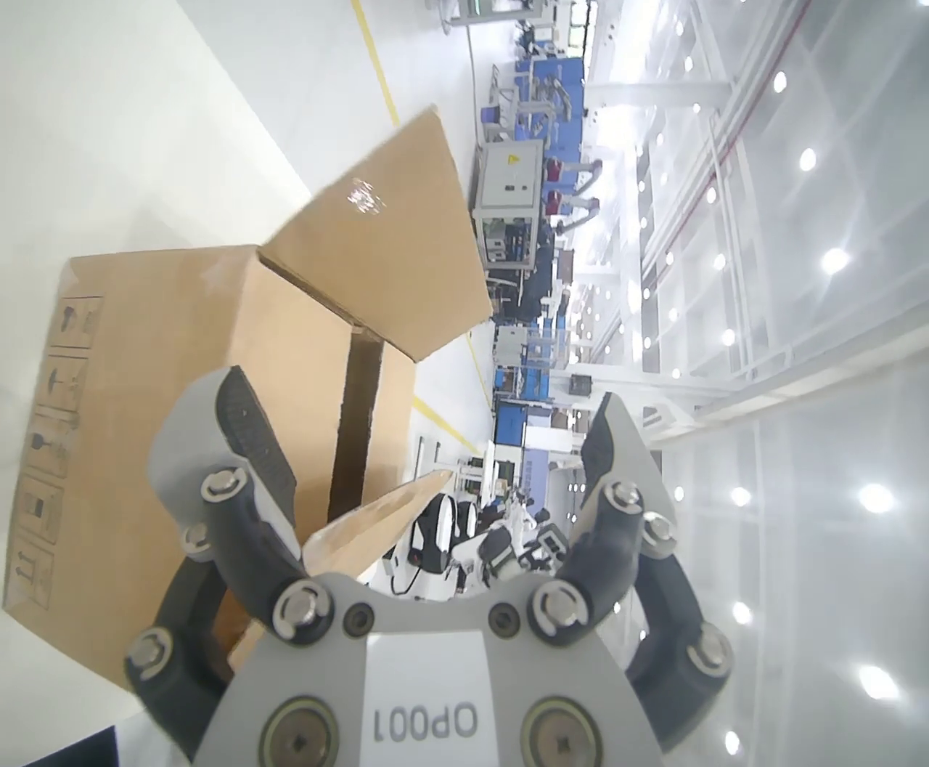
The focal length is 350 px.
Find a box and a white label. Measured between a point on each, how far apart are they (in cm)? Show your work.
Box: at (330, 312), depth ≈ 24.8 cm
White label: at (427, 686), depth ≈ 5.2 cm
Difference across the image ≈ 12.2 cm
Depth difference = 24.8 - 5.2 = 19.6 cm
Total distance = √(difference across the image² + depth difference²) = √(12.2² + 19.6²) = 23.1 cm
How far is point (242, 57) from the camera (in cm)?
100.5
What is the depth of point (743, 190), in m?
4.879
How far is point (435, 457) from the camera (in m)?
3.906
